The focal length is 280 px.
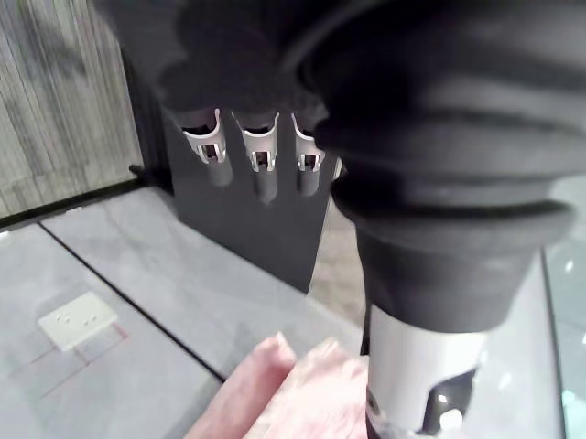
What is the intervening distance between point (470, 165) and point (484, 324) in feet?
0.147

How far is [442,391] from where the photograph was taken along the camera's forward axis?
82 mm

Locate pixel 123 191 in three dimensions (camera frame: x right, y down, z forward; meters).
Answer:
(-0.504, -0.104, 0.776)

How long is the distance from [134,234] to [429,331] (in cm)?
75.8

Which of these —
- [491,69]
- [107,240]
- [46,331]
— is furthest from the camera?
[107,240]

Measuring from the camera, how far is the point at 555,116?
4.9 cm

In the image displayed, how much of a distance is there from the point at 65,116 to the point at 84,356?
540 millimetres

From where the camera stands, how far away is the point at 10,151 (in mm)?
577

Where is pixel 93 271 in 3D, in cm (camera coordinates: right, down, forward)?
(-44.2, 9.1, 58.4)

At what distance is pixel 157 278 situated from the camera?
60.1 centimetres

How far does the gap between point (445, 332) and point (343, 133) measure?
0.058 m

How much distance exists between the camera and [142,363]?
45.0 centimetres

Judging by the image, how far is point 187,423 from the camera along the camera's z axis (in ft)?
1.266

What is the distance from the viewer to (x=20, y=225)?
0.631 m

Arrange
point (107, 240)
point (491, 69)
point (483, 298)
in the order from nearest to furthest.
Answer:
point (491, 69), point (483, 298), point (107, 240)

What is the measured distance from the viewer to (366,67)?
0.174ft

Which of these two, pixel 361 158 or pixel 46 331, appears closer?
pixel 361 158

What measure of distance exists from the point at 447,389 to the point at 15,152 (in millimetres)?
858

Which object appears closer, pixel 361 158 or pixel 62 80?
pixel 361 158

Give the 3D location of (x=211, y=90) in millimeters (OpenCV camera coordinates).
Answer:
(-22, -34, 67)

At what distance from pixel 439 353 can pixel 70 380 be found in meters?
0.544

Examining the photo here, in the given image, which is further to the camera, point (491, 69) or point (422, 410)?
point (422, 410)

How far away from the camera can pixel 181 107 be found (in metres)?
0.077
